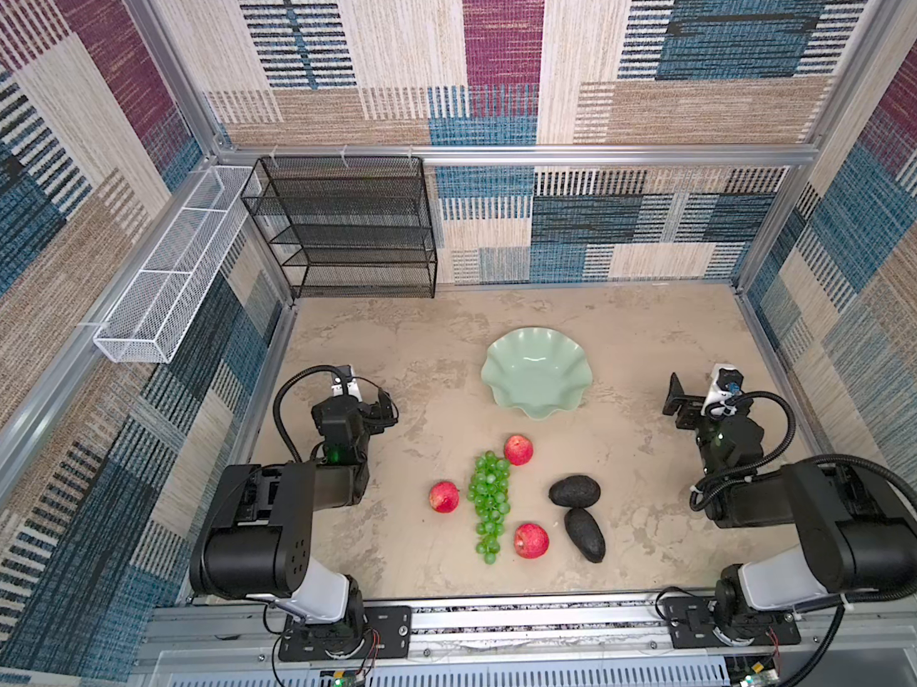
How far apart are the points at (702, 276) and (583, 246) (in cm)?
34.6
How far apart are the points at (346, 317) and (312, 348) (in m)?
0.11
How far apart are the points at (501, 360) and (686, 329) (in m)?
0.46
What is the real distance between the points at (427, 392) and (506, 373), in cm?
17.6
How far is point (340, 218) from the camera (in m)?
1.11
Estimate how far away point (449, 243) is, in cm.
116.8
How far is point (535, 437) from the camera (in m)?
0.95
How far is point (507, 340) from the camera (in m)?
1.05
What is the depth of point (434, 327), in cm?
115.4
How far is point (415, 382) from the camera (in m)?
1.05
